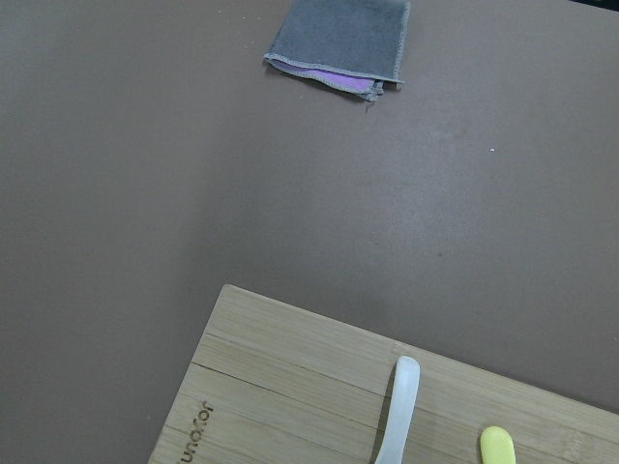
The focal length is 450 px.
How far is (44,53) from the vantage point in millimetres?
448

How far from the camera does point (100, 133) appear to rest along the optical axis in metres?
0.415

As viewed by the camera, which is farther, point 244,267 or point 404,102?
point 404,102

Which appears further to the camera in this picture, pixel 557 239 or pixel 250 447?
pixel 557 239

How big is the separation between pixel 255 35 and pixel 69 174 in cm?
23.1

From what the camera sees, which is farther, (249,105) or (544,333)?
(249,105)

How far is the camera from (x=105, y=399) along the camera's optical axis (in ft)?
1.079

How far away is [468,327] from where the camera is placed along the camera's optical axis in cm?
35.9

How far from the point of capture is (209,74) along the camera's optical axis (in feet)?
1.462

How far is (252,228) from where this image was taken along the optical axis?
1.263ft

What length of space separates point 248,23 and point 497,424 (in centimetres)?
43.7

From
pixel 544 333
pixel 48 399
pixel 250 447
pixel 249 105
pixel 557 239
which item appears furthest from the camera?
pixel 249 105

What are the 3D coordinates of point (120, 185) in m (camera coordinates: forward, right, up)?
(0.396, -0.168, 0.040)

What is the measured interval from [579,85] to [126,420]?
1.697ft

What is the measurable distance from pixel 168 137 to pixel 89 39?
150mm

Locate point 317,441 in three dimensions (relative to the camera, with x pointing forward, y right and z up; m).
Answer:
(0.308, 0.005, -0.145)

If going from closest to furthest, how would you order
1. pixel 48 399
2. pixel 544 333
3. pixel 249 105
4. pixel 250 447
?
pixel 250 447 → pixel 48 399 → pixel 544 333 → pixel 249 105

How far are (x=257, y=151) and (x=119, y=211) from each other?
0.132 meters

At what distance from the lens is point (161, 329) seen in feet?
1.147

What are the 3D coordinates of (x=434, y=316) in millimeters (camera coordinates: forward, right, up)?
(361, 100, -70)

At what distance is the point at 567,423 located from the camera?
12.47 inches

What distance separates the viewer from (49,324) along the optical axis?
348mm

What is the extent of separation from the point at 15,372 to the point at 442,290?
1.105 ft
